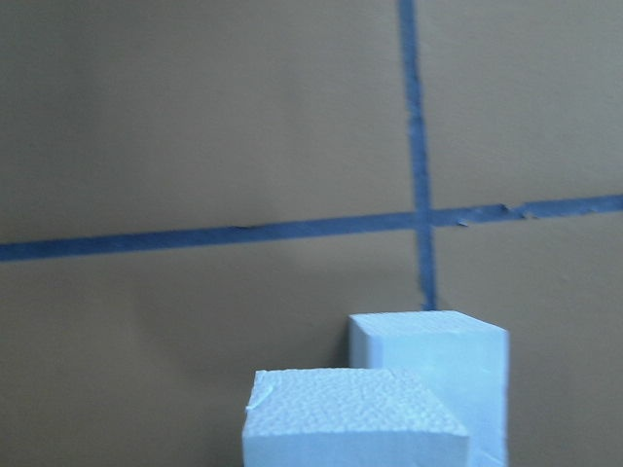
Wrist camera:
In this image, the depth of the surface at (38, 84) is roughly 9 inches.
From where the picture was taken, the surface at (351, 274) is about 10 inches away.
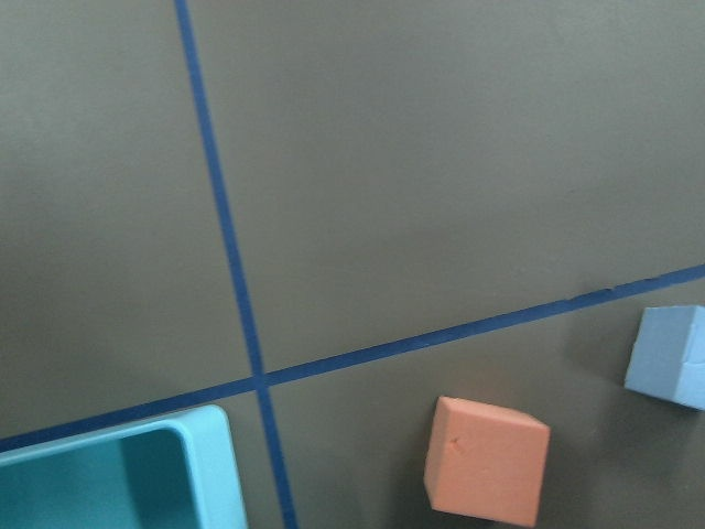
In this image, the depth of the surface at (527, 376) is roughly 15 inches.
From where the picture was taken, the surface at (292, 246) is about 15 inches away.
